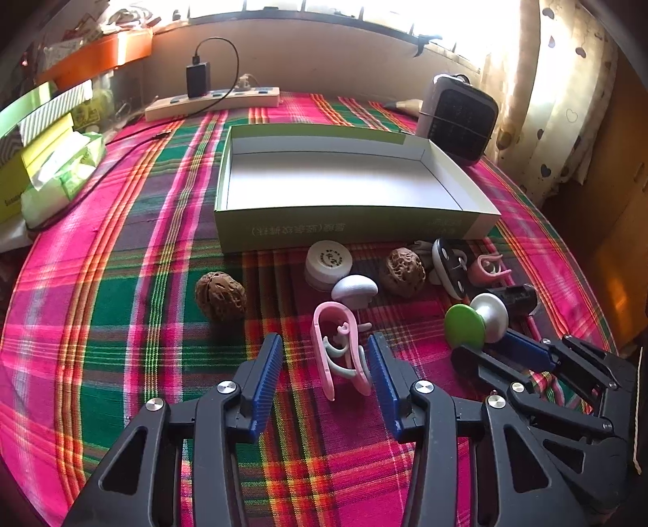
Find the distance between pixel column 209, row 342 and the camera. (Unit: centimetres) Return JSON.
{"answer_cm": 12.2}
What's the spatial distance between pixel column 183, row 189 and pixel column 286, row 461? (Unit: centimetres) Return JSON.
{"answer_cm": 22.5}
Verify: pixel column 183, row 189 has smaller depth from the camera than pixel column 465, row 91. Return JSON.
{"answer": true}
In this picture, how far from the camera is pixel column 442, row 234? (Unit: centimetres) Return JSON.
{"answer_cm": 18.9}
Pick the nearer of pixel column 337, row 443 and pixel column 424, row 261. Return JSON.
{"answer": "pixel column 337, row 443"}
